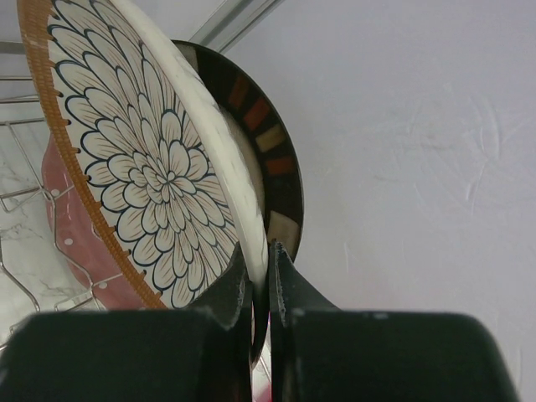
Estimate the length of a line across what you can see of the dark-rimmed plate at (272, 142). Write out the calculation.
Real size ≈ 13.4 cm
Edge pixels: (213, 50), (301, 234)
Size in pixels = √((301 − 213)² + (234 − 50)²) = 204 px
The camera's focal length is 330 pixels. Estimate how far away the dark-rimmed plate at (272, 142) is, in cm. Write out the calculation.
Depth = focal length × real size / size in pixels = 330 × 13.4 / 204 = 21.7 cm
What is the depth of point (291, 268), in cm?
10.7
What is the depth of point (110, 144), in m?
0.199
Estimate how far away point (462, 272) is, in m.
0.344
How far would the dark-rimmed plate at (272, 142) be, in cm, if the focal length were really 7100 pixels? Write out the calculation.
Depth = focal length × real size / size in pixels = 7100 × 13.4 / 204 = 466.4 cm
